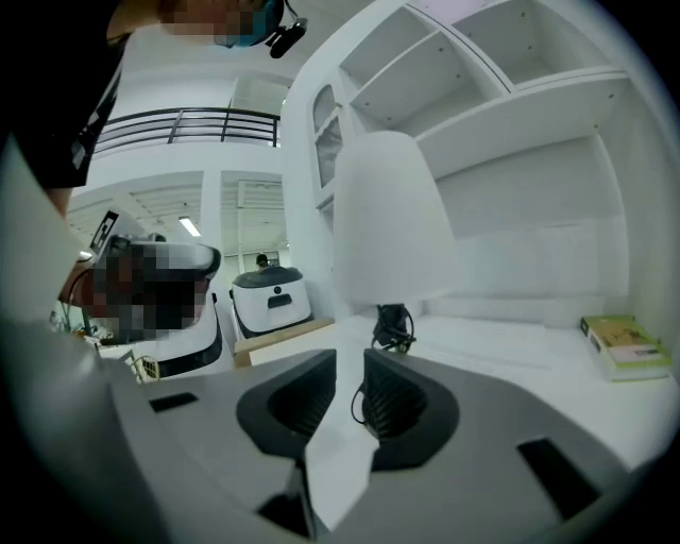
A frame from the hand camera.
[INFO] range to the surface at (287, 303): 1.069 m.
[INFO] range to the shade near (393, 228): 0.129 m.
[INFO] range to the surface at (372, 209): 0.136 m.
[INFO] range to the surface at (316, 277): 1.276 m.
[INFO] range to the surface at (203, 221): 1.355 m.
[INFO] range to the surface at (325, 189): 0.573 m.
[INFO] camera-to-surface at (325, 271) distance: 1.133 m.
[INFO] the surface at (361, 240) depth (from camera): 0.142 m.
